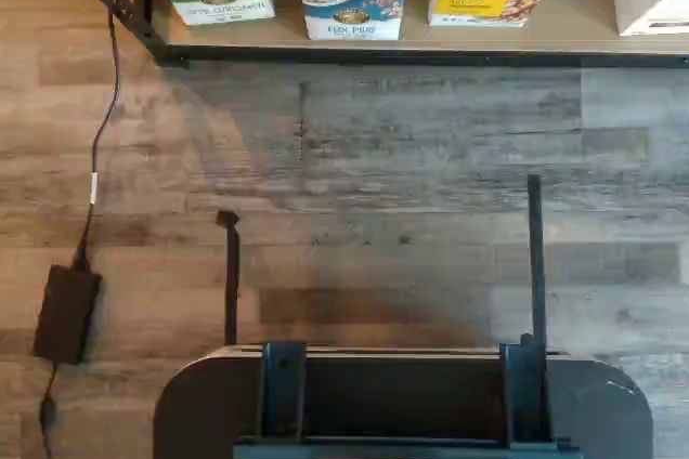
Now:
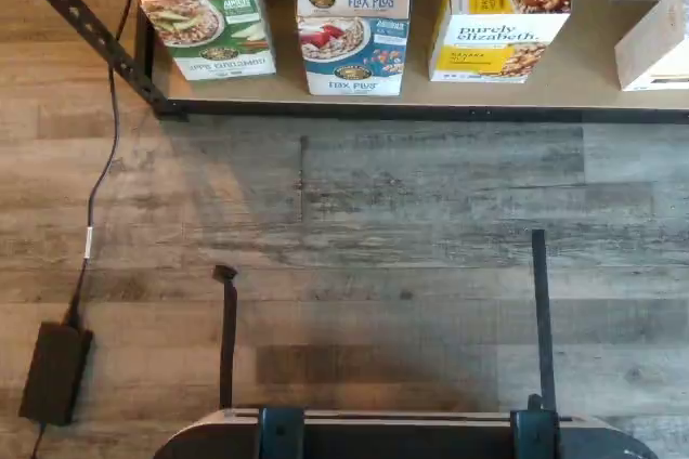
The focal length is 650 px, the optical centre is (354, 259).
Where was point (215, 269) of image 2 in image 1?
[217, 214]
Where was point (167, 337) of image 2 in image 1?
[173, 280]
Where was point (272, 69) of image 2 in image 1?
[271, 14]
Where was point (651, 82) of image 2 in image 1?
[649, 27]
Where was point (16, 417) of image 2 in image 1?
[29, 356]
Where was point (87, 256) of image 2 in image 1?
[92, 201]
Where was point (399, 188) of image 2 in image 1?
[398, 135]
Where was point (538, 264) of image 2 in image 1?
[533, 208]
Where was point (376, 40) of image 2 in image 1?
out of view
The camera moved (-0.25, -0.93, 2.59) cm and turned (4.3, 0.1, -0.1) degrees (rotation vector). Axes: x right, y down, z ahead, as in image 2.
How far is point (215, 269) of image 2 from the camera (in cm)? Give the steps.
In image 1: (217, 214)
Lens distortion: small
Corrected for the turn = (217, 214) rotated by (-4.3, -0.1, 0.1) degrees = (216, 263)
Shift in y = 263 - 269 = -6 px, too small to triangulate
Estimated depth ~ 97.6 cm
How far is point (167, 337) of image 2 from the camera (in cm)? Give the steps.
In image 1: (173, 280)
Lens distortion: small
Corrected for the turn = (173, 280) rotated by (-4.3, -0.1, 0.1) degrees = (171, 329)
Shift in y = 329 - 337 = -8 px, too small to triangulate
Estimated depth ~ 96.9 cm
